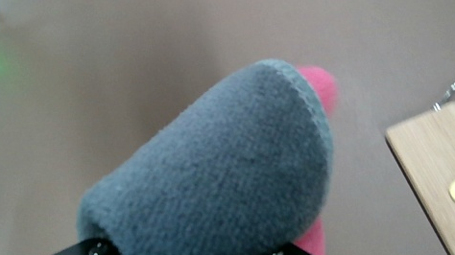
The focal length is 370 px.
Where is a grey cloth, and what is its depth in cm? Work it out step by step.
Location: (228, 183)
Edge pixels: (166, 126), (269, 250)
Size in the image = √((269 - 166)² + (250 - 126)²) = 161 px
Actual size ≈ 4.6 cm
Depth = focal length × actual size / size in the image = 370 × 4.6 / 161 = 10.6 cm
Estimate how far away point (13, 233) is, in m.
0.54
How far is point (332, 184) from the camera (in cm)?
43.4
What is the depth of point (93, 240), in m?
0.11
